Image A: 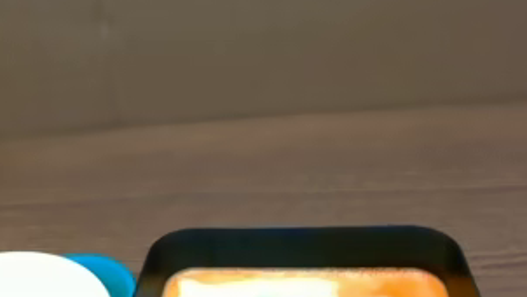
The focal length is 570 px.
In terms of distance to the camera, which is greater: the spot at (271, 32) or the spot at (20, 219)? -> the spot at (271, 32)
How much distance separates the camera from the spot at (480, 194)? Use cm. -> 47.5 cm
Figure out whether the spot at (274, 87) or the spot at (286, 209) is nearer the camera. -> the spot at (286, 209)
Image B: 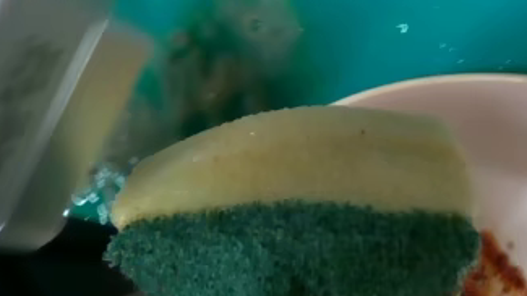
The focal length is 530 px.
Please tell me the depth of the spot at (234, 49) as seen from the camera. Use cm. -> 17.2 cm
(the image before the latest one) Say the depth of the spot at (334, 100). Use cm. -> 63.3 cm
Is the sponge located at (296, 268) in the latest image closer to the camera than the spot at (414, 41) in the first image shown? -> yes
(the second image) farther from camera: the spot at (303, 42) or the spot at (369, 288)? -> the spot at (303, 42)
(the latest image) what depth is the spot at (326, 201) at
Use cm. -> 7.1 cm
